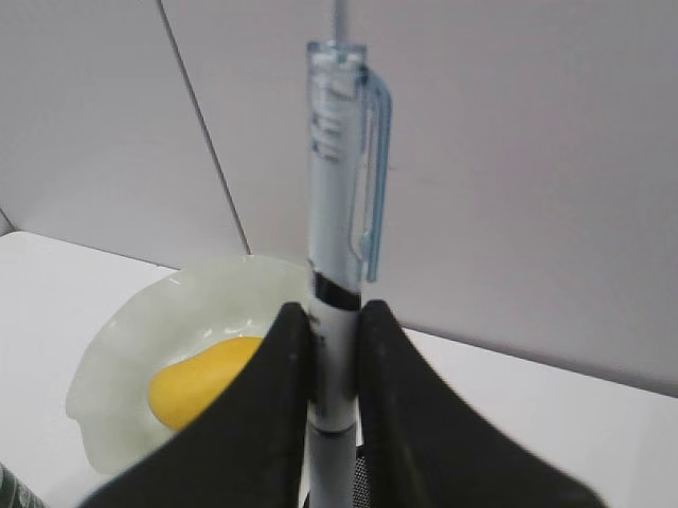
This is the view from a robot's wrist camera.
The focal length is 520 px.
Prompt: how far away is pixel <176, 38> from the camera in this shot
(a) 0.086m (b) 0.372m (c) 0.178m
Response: b

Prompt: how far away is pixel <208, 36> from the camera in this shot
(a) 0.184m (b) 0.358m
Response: b

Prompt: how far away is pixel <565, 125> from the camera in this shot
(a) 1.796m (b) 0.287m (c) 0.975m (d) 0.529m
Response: b

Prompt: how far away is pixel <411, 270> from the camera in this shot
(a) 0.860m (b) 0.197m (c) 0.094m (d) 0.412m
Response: d

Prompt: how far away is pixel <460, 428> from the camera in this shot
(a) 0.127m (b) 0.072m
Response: b

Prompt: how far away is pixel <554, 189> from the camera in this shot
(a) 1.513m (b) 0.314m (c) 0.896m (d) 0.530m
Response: b

